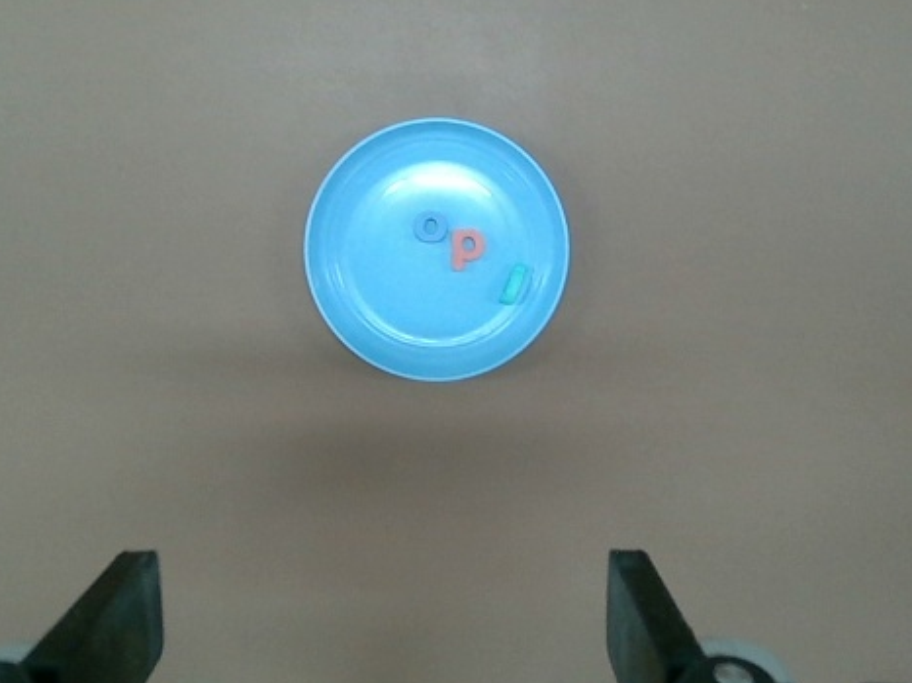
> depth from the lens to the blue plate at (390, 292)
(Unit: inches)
Somewhere near 23.1 inches.
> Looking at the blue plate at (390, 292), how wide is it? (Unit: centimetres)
Best guess: 19.9 centimetres.
